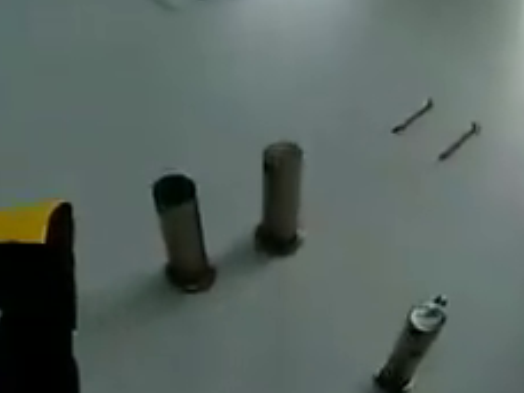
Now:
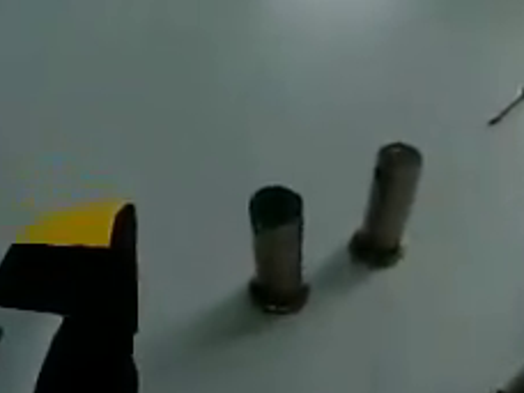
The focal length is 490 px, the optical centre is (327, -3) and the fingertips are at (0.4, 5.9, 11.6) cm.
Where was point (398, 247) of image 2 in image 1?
[296, 237]
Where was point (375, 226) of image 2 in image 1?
[272, 217]
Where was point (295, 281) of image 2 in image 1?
[200, 261]
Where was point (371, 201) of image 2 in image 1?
[265, 194]
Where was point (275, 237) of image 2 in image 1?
[176, 217]
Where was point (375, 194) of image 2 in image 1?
[267, 188]
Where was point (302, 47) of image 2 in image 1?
[234, 64]
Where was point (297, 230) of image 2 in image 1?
[194, 212]
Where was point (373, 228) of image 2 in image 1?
[270, 219]
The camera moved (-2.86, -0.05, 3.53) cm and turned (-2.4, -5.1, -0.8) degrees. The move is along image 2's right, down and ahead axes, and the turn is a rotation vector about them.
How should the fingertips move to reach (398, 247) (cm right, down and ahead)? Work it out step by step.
In image 1: (296, 237)
Lens distortion: too large to triangulate
Estimated depth ≈ 20.7 cm
Right of the camera ≈ 3.4 cm
Down from the camera ≈ 11.7 cm
Offset = (right, down, depth) − fingertips = (3.4, 11.7, 20.7) − (0.4, 5.9, 11.6) = (3.0, 5.8, 9.1) cm
Between the fingers? no
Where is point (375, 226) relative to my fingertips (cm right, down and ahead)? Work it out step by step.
In image 1: (272, 217)
Lens distortion: too large to triangulate
Estimated depth ≈ 19.6 cm
Right of the camera ≈ 2.1 cm
Down from the camera ≈ 10.0 cm
Offset = (right, down, depth) − fingertips = (2.1, 10.0, 19.6) − (0.4, 5.9, 11.6) = (1.7, 4.1, 8.0) cm
Between the fingers? no
